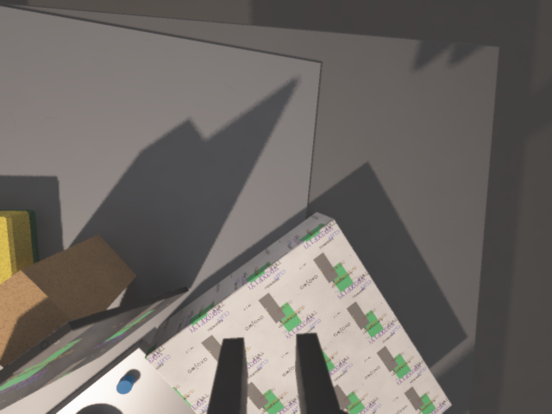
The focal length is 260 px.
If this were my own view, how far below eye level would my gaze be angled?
77°.
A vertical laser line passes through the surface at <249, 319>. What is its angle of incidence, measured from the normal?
0°.
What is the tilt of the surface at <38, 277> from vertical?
0°.
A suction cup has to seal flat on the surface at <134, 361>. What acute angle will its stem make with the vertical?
0°.
